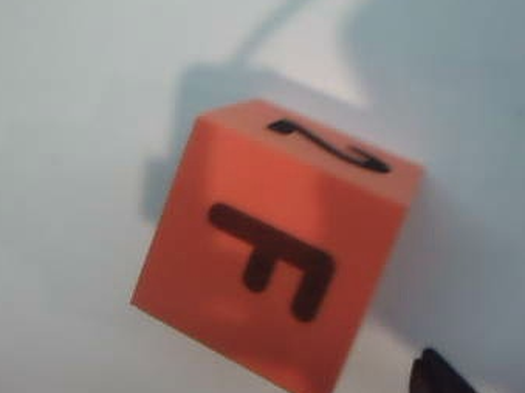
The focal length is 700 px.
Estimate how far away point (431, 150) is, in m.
0.193
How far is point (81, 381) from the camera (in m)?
0.238
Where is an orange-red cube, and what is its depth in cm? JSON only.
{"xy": [276, 252], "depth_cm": 15.5}
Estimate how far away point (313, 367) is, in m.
0.154
